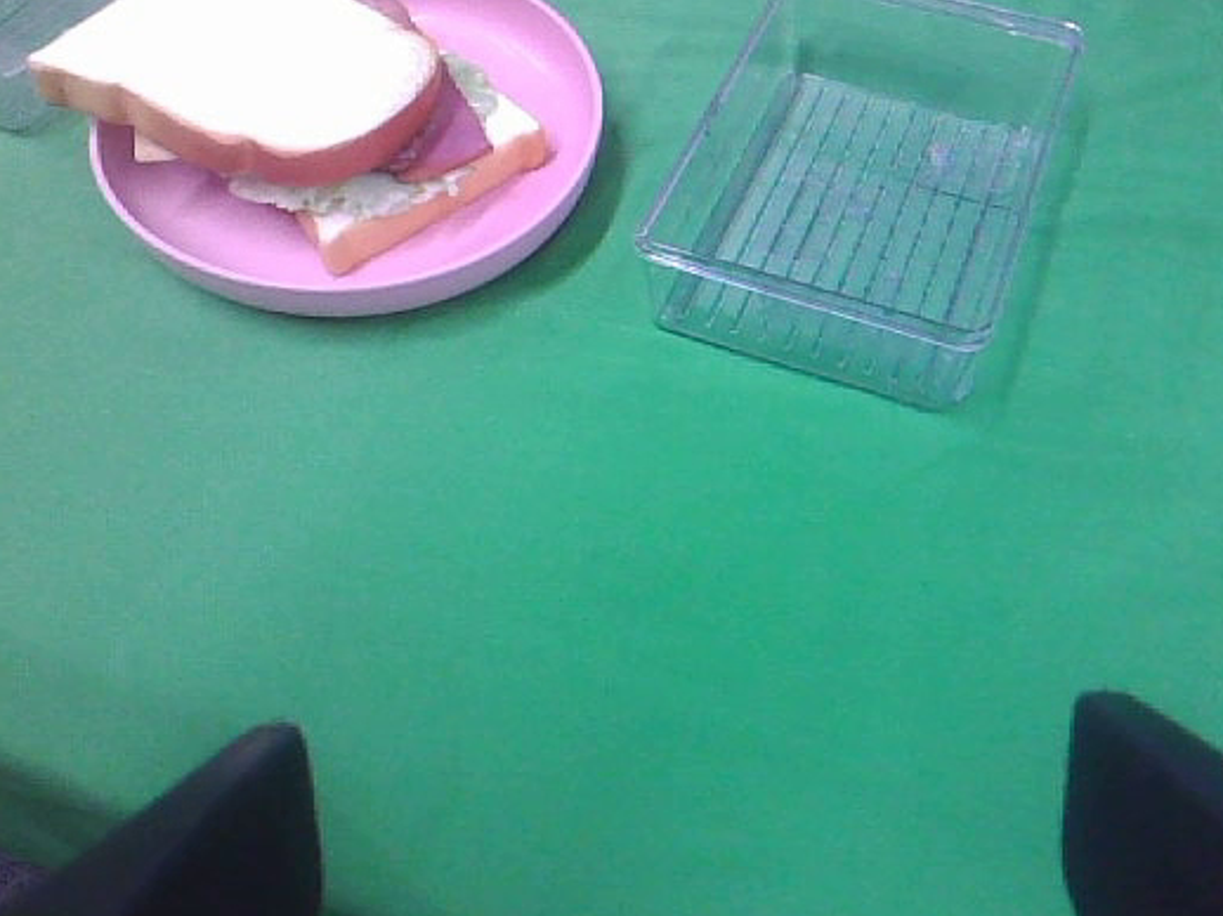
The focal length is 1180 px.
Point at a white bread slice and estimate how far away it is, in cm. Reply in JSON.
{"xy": [239, 64], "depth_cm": 46.0}
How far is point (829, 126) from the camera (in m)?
0.536
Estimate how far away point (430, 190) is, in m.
0.475
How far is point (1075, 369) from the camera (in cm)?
45.9
